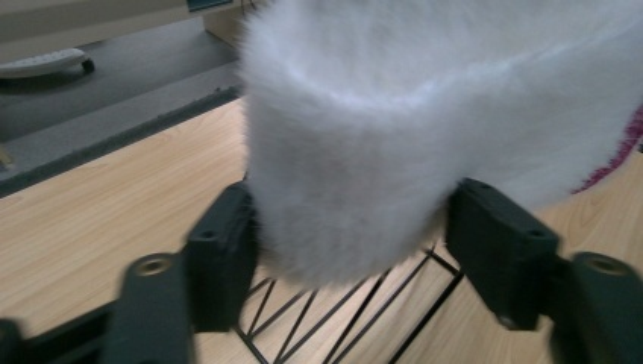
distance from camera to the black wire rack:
28.3 cm
